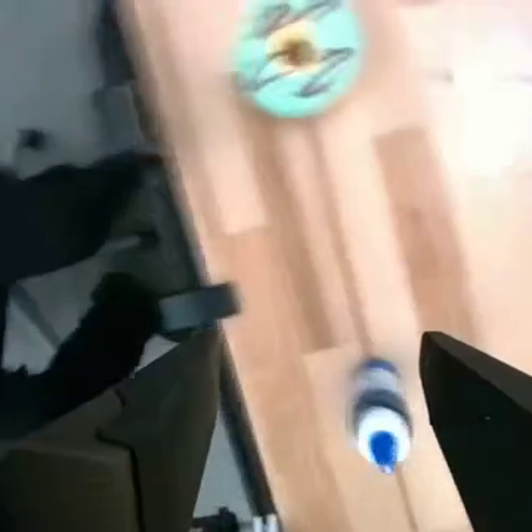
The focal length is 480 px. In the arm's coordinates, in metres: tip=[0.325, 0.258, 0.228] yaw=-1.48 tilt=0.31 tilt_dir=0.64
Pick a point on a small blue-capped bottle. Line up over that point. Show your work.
Small blue-capped bottle: pixel (380, 407)
Spot straight below the gripper: (348, 262)
Error right in the image ≈ 0.021 m
Error up in the image ≈ -0.078 m
Image right, in the arm's axes = (cos(yaw), sin(yaw)) = (cos(-1.48), sin(-1.48)) = (0.091, -0.996)
Image up, in the arm's axes = (-sin(yaw), cos(yaw)) = (0.996, 0.091)
Move = error right · image right + error up · image up = 0.021 · (0.091, -0.996) + (-0.078) · (0.996, 0.091) = (-0.076, -0.028) m
Goal = tip + move = (0.325, 0.258) + (-0.076, -0.028) = (0.249, 0.230) m
Distance to move = √((-0.076)² + (-0.028)²) = 0.081 m
Lined up before the move (within 0.02 m)? 0.081 ≥ 0.02, so no
